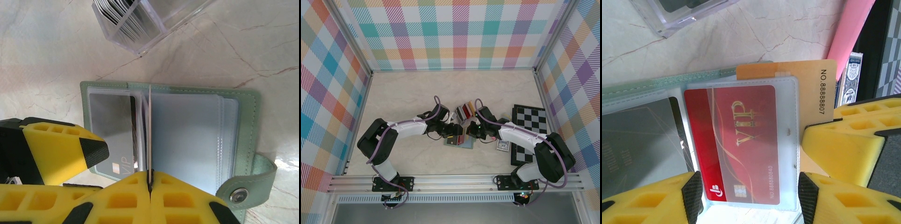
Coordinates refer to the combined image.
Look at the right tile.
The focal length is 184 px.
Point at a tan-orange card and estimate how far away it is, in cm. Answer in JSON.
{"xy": [803, 74], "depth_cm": 9.7}
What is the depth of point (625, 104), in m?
0.093
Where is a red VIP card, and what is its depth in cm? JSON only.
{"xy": [742, 140], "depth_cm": 10.8}
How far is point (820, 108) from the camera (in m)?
0.101
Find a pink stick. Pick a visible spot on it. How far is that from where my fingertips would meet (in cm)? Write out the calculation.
Where the fingertips would meet: pixel (750, 182), depth ≈ 9.3 cm
Pink stick: pixel (854, 33), depth ≈ 21.6 cm
Forward = object depth - fingertip depth = 21.6 - 9.3 = 12.3 cm
Right of the fingertips ≈ 12.5 cm
Down from the fingertips ≈ -13.0 cm
Straight-line distance = √(forward² + right² + down²) = √(12.3² + 12.5² + (-13.0)²) = 21.8 cm
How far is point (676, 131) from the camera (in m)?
0.108
